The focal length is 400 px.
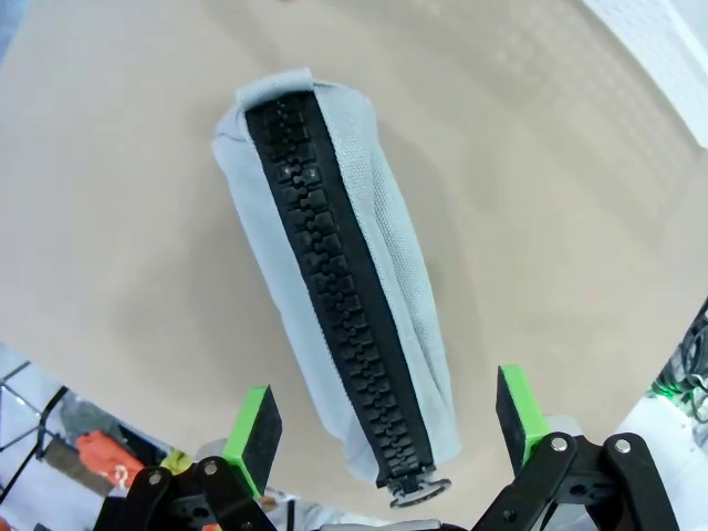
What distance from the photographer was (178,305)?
0.232 metres

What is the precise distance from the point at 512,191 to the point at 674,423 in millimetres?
476

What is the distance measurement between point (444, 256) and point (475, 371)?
91 millimetres

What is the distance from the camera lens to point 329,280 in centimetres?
14.1

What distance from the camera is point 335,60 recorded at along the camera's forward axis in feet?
0.645

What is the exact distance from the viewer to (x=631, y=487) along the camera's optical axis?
6.9cm

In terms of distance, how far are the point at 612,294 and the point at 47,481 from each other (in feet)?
7.543

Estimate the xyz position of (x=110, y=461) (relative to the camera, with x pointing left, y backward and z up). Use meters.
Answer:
(0.871, -1.123, -0.673)

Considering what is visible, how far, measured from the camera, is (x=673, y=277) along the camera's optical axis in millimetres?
268

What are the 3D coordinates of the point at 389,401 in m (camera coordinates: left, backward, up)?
(-0.014, -0.159, -0.053)

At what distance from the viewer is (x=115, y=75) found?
183 millimetres

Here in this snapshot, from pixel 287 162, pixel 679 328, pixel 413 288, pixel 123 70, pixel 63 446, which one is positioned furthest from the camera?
pixel 63 446

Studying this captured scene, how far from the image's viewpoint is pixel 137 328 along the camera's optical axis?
23.3cm

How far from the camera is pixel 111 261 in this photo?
0.714 ft

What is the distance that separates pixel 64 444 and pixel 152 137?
1.568 metres

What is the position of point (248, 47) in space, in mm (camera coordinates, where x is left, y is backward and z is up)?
(58, -189, 122)

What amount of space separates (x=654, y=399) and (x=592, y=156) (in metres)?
0.451

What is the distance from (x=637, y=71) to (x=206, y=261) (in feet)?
1.055

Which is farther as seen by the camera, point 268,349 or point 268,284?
point 268,349

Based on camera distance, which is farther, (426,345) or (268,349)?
(268,349)

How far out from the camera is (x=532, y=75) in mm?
208

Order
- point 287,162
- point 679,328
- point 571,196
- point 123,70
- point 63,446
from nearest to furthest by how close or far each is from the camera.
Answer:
1. point 287,162
2. point 123,70
3. point 571,196
4. point 679,328
5. point 63,446

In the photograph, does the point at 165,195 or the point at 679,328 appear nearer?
the point at 165,195
